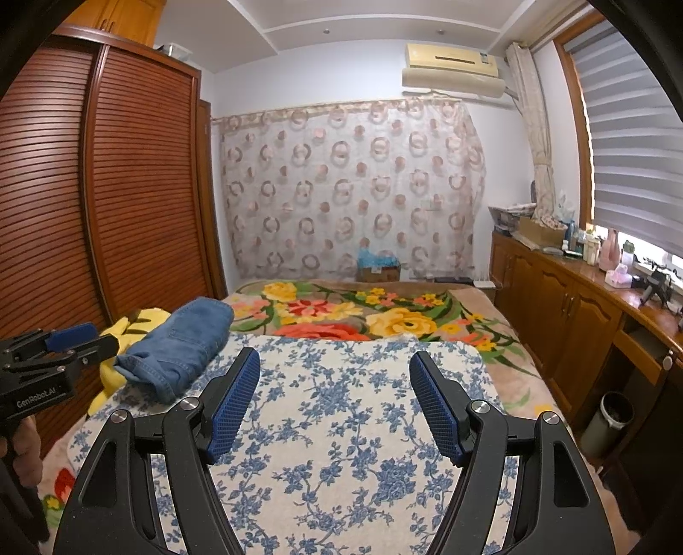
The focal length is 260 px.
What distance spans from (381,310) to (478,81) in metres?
1.963

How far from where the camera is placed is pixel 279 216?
86.10 inches

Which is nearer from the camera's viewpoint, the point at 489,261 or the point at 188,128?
the point at 188,128

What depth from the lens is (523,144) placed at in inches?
63.25

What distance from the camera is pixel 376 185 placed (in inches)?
78.52

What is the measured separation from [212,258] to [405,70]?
6.554 feet

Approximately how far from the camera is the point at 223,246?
2312 mm

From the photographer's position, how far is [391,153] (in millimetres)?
1884

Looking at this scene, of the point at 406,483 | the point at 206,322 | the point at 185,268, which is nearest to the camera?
the point at 406,483

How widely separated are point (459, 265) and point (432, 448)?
6.704 feet

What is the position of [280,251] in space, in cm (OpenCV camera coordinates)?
(-46.7, -27.7, 229.1)

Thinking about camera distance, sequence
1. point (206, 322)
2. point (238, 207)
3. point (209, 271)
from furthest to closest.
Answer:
point (238, 207)
point (209, 271)
point (206, 322)

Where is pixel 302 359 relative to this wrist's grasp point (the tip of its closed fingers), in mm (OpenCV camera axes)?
(-60, 108, 349)

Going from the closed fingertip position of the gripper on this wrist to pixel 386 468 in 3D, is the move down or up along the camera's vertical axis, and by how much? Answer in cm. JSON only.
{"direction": "down", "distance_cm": 18.5}

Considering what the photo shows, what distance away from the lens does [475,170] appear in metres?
1.784

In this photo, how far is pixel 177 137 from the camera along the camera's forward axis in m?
1.031

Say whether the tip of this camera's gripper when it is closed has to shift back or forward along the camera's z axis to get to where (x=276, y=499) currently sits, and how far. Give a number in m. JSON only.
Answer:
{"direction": "forward", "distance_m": 0.087}

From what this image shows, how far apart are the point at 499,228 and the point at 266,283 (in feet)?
6.130

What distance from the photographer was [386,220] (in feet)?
6.805

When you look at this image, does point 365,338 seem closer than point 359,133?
Yes

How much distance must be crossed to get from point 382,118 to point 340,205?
822 mm

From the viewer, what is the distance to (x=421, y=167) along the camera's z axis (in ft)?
6.137

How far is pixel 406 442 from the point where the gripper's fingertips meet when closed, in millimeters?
249

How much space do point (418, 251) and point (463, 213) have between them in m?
0.503

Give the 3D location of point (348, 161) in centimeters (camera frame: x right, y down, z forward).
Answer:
(12.5, -98.0, 196.0)

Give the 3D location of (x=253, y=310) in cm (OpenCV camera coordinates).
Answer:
(-39.4, 13.7, 125.9)

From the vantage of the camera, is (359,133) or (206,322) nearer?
(206,322)
